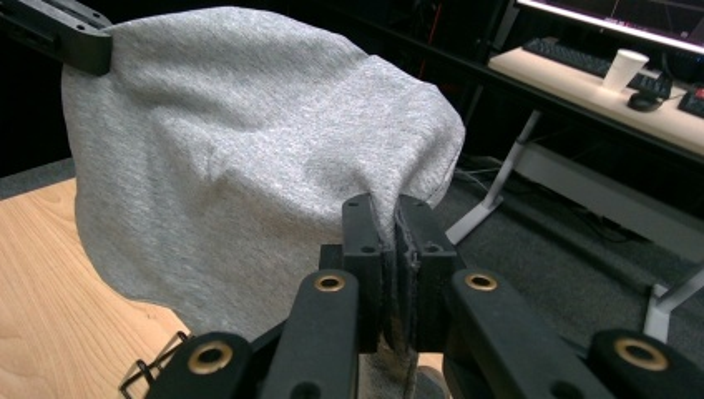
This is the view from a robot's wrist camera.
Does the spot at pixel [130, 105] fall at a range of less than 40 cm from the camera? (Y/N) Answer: Y
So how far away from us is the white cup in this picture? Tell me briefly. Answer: The camera is 97.1 cm from the white cup.
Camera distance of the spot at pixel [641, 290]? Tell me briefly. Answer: Looks like 150.2 cm.
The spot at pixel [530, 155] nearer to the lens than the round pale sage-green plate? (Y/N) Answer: I don't see the round pale sage-green plate anywhere in the frame.
